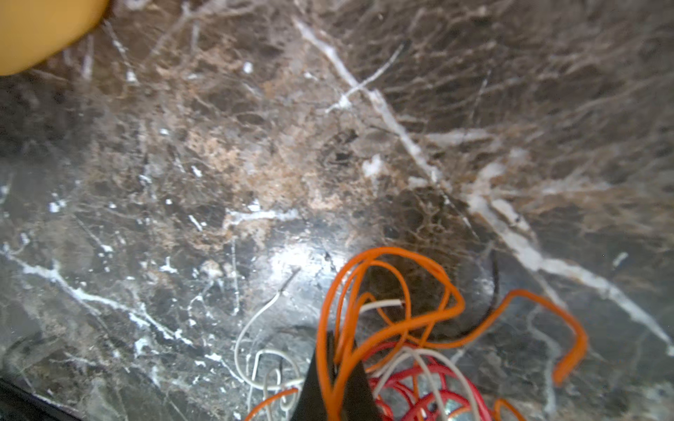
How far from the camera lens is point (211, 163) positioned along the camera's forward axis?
0.394 feet

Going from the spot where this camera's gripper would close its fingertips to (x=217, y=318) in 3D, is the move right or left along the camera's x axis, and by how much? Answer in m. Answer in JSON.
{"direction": "left", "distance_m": 0.073}

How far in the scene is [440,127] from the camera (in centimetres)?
8.5

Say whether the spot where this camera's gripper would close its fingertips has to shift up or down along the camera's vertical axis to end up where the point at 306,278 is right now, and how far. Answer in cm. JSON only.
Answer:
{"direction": "up", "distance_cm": 1.8}

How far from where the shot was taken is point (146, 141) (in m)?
0.13

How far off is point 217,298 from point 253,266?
0.121 feet

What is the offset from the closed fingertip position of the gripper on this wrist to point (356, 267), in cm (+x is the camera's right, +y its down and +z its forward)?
(1.0, -2.6, 0.9)

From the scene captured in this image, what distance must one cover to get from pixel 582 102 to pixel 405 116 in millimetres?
52

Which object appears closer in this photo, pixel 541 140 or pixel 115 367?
pixel 541 140

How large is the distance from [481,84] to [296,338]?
0.446ft

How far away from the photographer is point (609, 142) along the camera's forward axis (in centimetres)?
7.2

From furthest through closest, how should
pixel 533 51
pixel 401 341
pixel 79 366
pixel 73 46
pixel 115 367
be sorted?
pixel 79 366, pixel 115 367, pixel 73 46, pixel 401 341, pixel 533 51

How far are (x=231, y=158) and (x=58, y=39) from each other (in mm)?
103

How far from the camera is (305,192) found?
10.7cm

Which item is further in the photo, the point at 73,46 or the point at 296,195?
the point at 73,46

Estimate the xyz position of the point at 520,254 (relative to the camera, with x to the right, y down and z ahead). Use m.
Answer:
(0.067, 0.016, 0.086)

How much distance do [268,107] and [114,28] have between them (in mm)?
96

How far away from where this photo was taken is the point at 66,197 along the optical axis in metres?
0.17

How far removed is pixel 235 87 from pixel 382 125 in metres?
0.07

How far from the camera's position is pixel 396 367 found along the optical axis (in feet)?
0.36

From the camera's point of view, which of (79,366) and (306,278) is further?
(79,366)

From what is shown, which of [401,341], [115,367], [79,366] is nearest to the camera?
[401,341]

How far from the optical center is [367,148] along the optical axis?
95mm

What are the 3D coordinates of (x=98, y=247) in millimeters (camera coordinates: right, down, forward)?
(-170, 26, 167)

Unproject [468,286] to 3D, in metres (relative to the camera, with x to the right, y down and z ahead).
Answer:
(0.052, 0.029, 0.094)

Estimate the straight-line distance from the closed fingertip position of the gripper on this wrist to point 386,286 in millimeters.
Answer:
31

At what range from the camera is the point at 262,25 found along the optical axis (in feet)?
0.32
